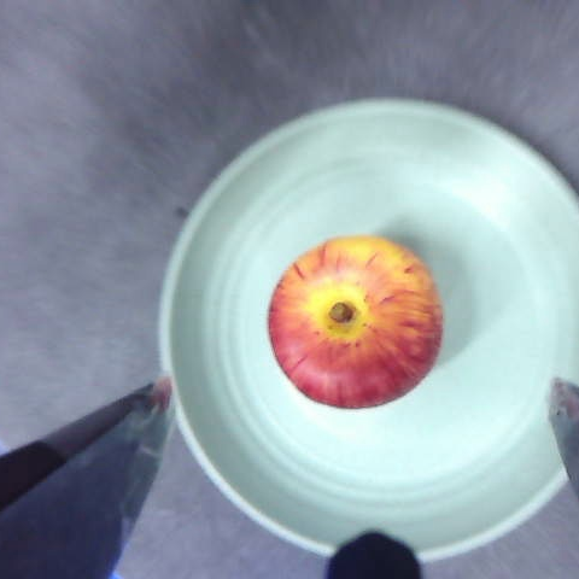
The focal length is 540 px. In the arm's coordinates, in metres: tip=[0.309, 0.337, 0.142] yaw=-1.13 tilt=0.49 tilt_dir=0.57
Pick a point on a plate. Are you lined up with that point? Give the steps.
Plate: at (287, 451)
Where the gripper would land: (375, 380)
Offset right in the picture ~ -0.045 m
Offset up in the picture ~ -0.037 m
Picture right, in the arm's axes = (cos(yaw), sin(yaw)) = (cos(-1.13), sin(-1.13)) = (0.427, -0.904)
Picture up, in the arm's axes = (-sin(yaw), cos(yaw)) = (0.904, 0.427)
Move = offset right * picture right + offset up * picture up = -0.045 * (0.427, -0.904) + (-0.037) * (0.904, 0.427) = (-0.053, 0.025) m
Target = tip + move = (0.309, 0.337) + (-0.053, 0.025) = (0.256, 0.362) m
Distance to move = sqrt((-0.053)**2 + 0.025**2) = 0.059 m
Lined up (within 0.02 m)? 0.059 >= 0.02, so no
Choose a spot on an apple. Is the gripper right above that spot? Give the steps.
Apple: at (354, 320)
Where the gripper would land: (375, 380)
Offset right in the picture ~ -0.008 m
Offset up in the picture ~ 0.021 m
Picture right, in the arm's axes = (cos(yaw), sin(yaw)) = (cos(-1.13), sin(-1.13)) = (0.427, -0.904)
Picture up, in the arm's axes = (-sin(yaw), cos(yaw)) = (0.904, 0.427)
Move = offset right * picture right + offset up * picture up = -0.008 * (0.427, -0.904) + 0.021 * (0.904, 0.427) = (0.016, 0.016) m
Target = tip + move = (0.309, 0.337) + (0.016, 0.016) = (0.325, 0.353) m
Distance to move = sqrt(0.016**2 + 0.016**2) = 0.023 m
Lined up (within 0.02 m)? 0.023 >= 0.02, so no
